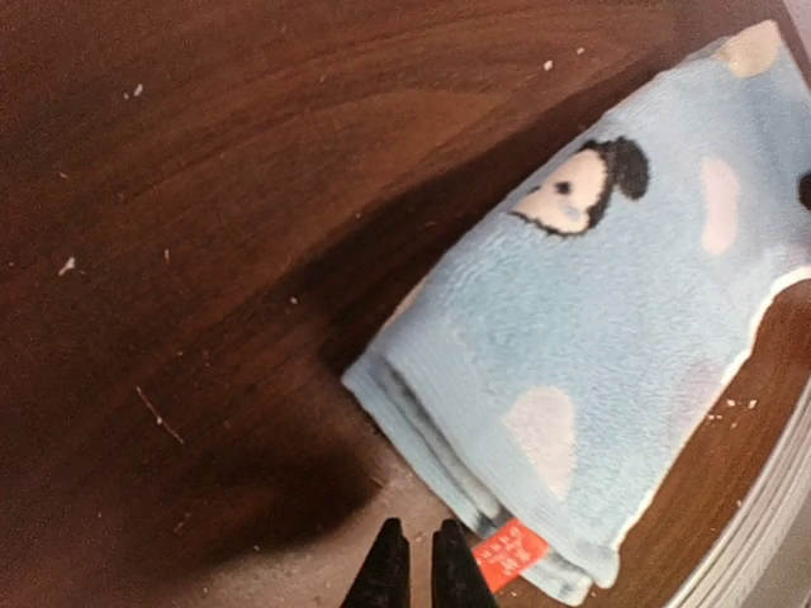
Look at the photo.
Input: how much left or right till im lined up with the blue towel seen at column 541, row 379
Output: That's 3.2 cm to the right.
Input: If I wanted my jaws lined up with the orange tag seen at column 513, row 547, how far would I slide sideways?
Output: Something like 2.8 cm to the right.
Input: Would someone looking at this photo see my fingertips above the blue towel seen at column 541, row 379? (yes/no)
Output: No.
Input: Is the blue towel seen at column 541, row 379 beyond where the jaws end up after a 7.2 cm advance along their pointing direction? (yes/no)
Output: no
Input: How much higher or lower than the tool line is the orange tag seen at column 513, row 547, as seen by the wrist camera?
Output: Around 2.2 cm down, I think.
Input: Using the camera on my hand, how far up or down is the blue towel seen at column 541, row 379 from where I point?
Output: I'd say 2.6 cm up.
